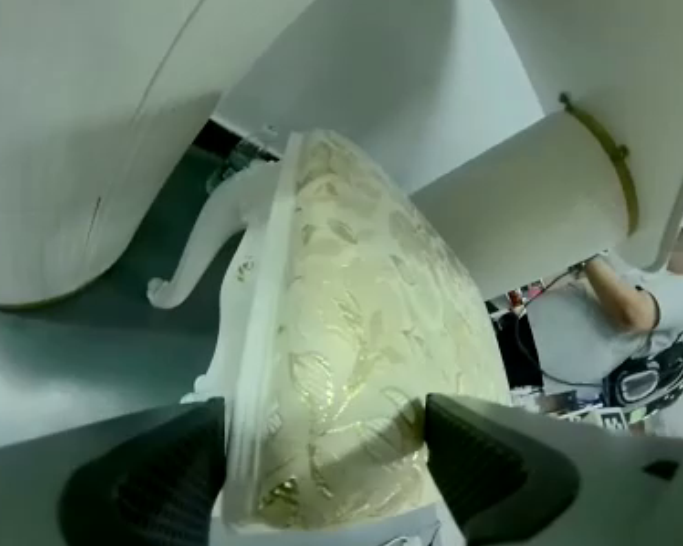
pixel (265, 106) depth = 57 centimeters.
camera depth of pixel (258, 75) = 50 centimeters.
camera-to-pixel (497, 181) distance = 45 centimeters.
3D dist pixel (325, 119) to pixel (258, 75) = 20 centimeters.
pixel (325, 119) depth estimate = 64 centimeters.
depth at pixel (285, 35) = 43 centimeters.
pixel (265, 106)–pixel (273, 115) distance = 3 centimeters.
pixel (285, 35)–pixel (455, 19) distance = 37 centimeters.
